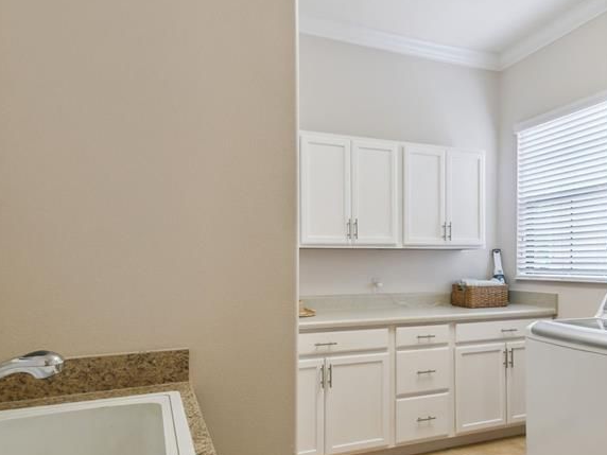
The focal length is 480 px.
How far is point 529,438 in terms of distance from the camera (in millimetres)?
2130

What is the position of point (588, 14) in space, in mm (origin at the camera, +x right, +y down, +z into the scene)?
(1883, -1399, 3040)

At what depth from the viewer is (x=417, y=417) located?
2.85m

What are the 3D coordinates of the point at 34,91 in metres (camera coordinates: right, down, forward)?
(-0.73, -0.37, 1.47)

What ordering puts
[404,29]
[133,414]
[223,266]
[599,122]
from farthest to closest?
[404,29], [599,122], [223,266], [133,414]

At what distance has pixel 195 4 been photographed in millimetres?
1598

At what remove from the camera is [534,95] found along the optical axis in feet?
11.7

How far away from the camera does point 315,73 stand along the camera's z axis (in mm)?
3509

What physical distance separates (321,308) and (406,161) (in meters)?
1.21

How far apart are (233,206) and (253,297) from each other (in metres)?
0.30

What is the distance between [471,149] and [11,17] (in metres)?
3.20

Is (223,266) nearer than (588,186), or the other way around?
(223,266)

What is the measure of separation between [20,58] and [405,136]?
8.98 ft

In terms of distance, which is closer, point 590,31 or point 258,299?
point 258,299

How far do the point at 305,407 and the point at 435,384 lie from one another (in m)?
0.87

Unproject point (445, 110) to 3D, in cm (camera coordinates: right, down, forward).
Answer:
(116, -93, 380)

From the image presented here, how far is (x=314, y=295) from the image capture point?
11.0 feet

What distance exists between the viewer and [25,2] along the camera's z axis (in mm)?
1485

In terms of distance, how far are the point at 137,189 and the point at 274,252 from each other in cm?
45

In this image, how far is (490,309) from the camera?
3308mm

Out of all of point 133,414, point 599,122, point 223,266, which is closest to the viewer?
point 133,414

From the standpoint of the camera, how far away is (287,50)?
5.43ft

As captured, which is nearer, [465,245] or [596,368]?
[596,368]
